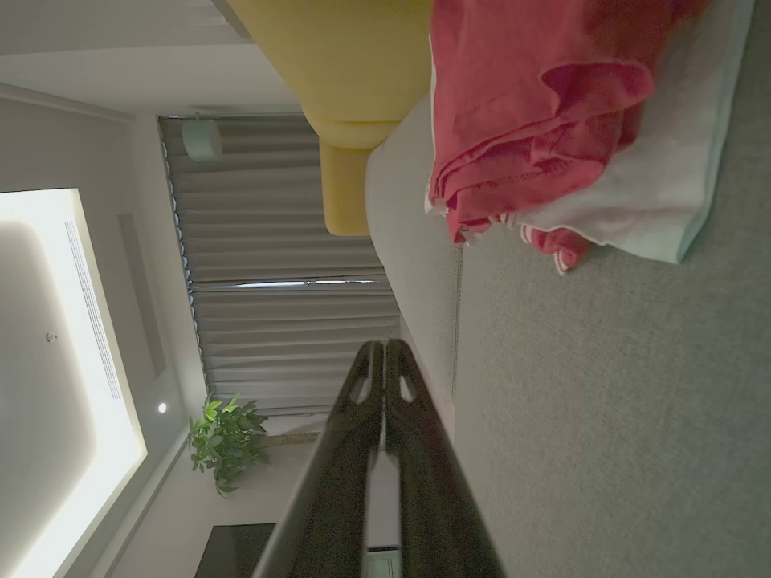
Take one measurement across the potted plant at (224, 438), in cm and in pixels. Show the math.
Actual size ≈ 73.2 cm
Endpoints: (192, 468), (256, 411)
Apparent size = √((256 - 192)² + (468 - 411)²) = 86 px
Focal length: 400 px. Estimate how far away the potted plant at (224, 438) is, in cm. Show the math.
Depth = focal length · actual size / apparent size = 400 · 73.2 / 86 = 340.5 cm
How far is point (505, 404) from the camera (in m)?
0.276
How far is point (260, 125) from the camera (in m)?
3.255
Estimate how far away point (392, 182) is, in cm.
108.5
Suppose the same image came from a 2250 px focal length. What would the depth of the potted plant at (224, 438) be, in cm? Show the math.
Depth = focal length · actual size / apparent size = 2250 · 73.2 / 86 = 1915.1 cm
